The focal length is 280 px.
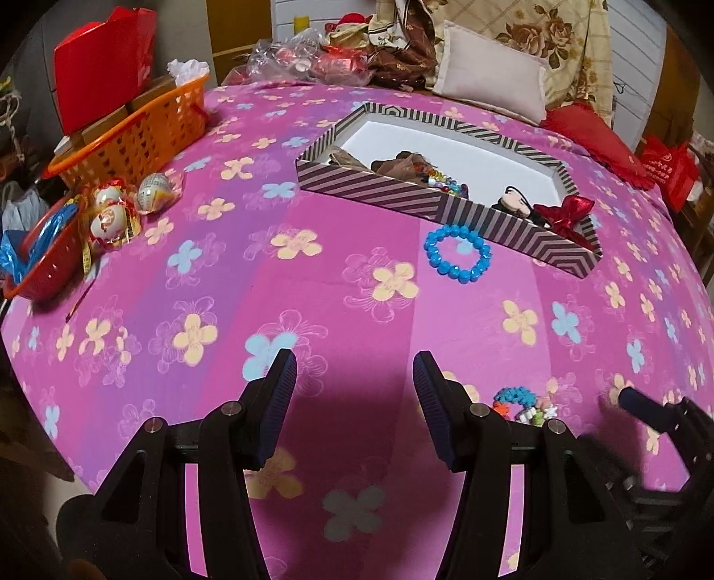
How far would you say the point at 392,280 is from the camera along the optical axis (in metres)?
0.21

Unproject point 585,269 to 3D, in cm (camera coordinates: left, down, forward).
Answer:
(-23.7, -2.3, 20.6)

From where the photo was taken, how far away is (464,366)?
6.72 inches

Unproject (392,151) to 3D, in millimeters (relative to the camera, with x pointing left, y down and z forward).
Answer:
(-52, -188, 331)

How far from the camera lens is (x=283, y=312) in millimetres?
193

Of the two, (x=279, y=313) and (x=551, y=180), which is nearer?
(x=279, y=313)

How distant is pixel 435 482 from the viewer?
12.7 cm

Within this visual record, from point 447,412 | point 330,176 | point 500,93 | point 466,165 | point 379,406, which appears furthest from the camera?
point 500,93

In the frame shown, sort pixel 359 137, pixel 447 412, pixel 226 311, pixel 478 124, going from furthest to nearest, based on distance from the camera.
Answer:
pixel 478 124, pixel 359 137, pixel 226 311, pixel 447 412

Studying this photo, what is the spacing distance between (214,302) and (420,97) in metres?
0.66

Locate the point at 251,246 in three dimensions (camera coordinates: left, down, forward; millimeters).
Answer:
(91, -41, 231)

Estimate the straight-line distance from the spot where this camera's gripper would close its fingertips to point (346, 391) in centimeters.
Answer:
4.1

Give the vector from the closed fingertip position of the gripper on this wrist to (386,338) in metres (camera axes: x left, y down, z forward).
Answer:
(-0.022, -0.003, 0.052)

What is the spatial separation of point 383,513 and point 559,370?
0.16 metres

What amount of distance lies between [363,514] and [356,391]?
0.255ft

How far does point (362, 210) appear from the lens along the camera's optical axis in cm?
25.9

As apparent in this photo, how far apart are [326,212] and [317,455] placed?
209 millimetres

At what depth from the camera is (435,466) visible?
13.3 centimetres

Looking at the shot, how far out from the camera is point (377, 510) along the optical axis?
0.12 metres

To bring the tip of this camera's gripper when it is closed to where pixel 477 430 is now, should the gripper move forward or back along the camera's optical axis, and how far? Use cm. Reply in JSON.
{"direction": "back", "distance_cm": 6.3}

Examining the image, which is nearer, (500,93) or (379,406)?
(379,406)

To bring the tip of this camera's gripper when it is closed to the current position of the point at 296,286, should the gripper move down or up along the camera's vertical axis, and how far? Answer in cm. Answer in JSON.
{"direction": "up", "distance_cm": 3.9}

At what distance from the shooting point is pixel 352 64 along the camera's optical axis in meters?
0.64

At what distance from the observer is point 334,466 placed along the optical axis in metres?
0.13

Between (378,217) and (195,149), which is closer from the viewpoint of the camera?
(378,217)

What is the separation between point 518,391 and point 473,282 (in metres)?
0.10

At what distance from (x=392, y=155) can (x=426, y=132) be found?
112mm
